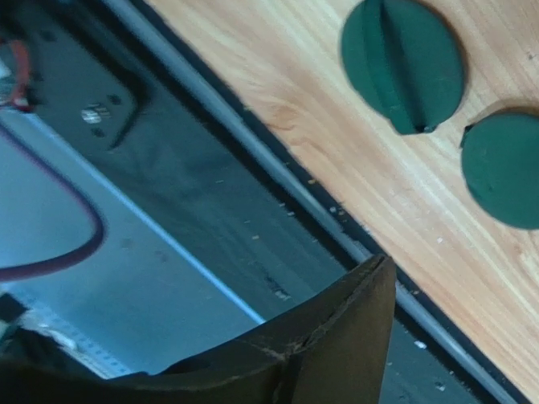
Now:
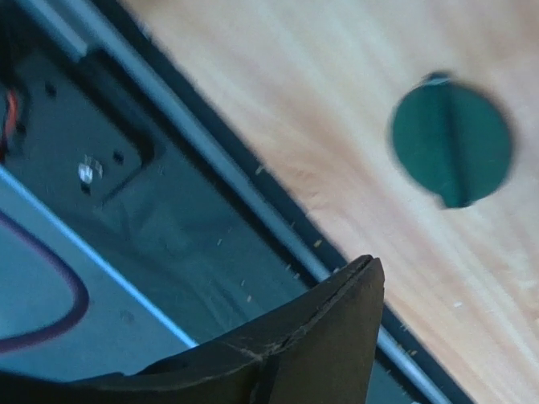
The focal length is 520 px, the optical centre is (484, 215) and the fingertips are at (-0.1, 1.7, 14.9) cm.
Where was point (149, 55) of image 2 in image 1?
out of view
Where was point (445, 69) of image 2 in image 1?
out of view
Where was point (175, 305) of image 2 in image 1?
[195, 244]
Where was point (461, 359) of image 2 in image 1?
[454, 299]
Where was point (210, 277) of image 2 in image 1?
[218, 217]
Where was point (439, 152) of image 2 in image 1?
[385, 70]
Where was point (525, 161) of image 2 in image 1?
[479, 76]
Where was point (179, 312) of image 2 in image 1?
[199, 250]
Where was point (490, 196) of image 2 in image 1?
[449, 120]
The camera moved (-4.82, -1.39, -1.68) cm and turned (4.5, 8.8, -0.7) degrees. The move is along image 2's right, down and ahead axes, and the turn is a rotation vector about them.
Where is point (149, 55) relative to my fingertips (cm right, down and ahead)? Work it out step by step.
In image 1: out of view, so can't triangulate
Depth by eye ≈ 23.3 cm
Right of the camera ≈ -15.2 cm
Down from the camera ≈ -7.3 cm
From the fingertips = (right, down, depth) - fingertips = (-15.2, -7.3, 23.3) - (-0.1, 1.7, 14.9) = (-15.1, -9.0, 8.4) cm
Between the fingers? no
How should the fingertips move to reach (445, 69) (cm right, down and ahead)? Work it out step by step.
In image 1: out of view, so can't triangulate
Depth by eye ≈ 19.9 cm
Right of the camera = (x - centre x) · depth / focal length = (445 - 484) · 19.9 / 520 = -1.5 cm
Down from the camera = (y - centre y) · depth / focal length = (69 - 215) · 19.9 / 520 = -5.6 cm
From the fingertips = (right, down, depth) - fingertips = (-1.5, -5.6, 19.9) - (-0.1, 1.7, 14.9) = (-1.4, -7.3, 5.0) cm
Between the fingers? no
